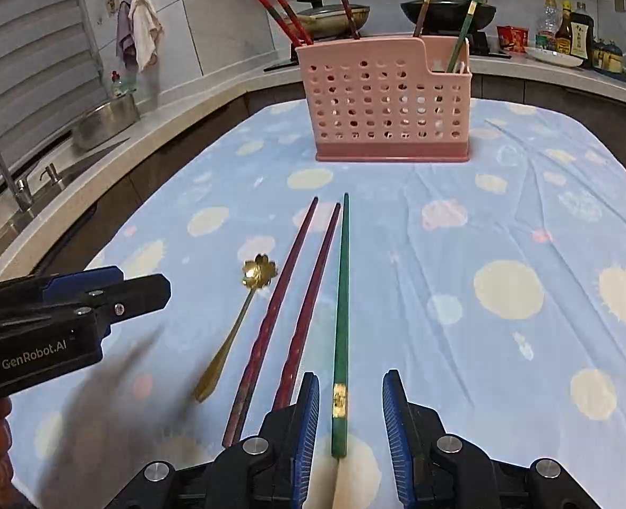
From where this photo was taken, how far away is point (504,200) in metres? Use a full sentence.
Relative to the camera, point (504,200) sits at a depth of 0.268 metres.
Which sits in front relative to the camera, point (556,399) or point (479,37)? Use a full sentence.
Comparing how far point (556,399) and point (479,37) are from the camera, the nearer is point (556,399).
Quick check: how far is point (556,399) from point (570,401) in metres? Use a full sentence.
As the crow flies, point (556,399) to point (570,401) is 0.009 metres.
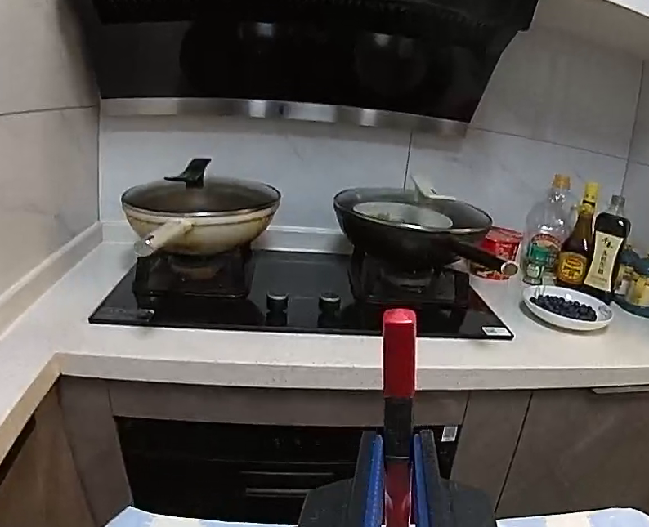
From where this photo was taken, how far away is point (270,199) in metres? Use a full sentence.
Relative to the camera, point (270,199) sits at a depth of 0.978 metres.
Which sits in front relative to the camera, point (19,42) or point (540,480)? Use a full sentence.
Comparing how far point (19,42) and point (540,480) are from the camera, the nearer is point (19,42).
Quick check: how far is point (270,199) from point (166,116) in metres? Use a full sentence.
As the crow flies, point (270,199) to point (166,116) is 0.418 metres.
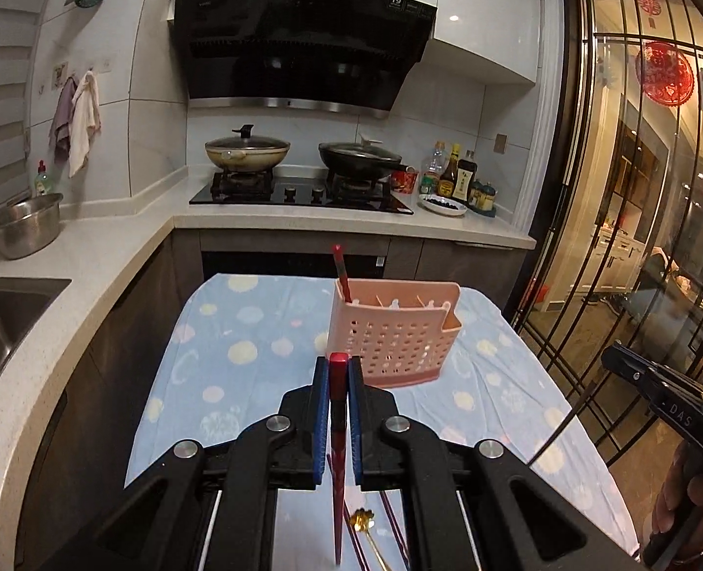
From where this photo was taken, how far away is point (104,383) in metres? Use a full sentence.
Relative to the camera, point (104,383) sits at a depth of 0.396 metres.
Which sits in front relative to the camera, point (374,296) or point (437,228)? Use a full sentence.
Comparing how far point (374,296) and point (437,228) are from the camera, the nearer is point (374,296).
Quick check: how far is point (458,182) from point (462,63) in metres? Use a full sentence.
As the crow flies, point (458,182) to point (462,63) is 0.554 metres.
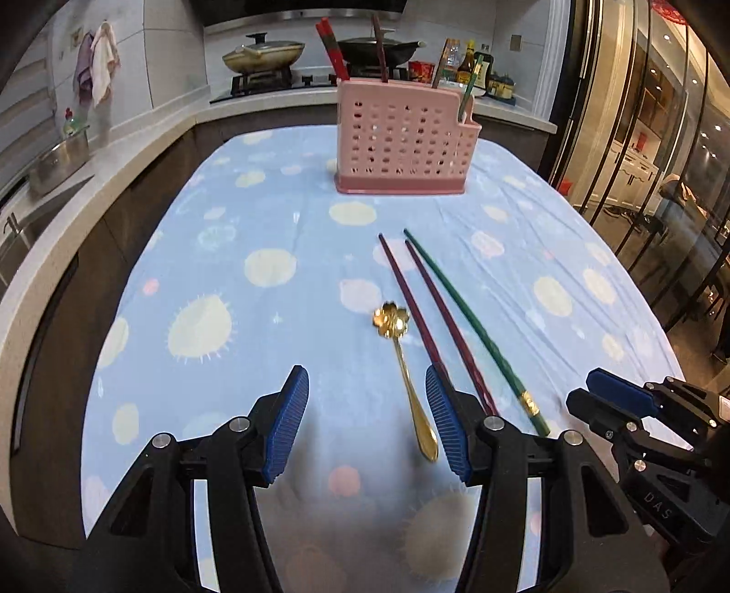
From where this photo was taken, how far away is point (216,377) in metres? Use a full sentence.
Relative to the camera, point (216,377) sits at a depth of 0.174 metres.
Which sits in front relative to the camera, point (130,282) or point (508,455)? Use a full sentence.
Comparing how far point (130,282) and point (508,455) are from the camera, the nearer is point (508,455).
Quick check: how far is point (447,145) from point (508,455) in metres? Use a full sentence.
As the crow flies, point (447,145) to point (508,455) is 0.345 metres.
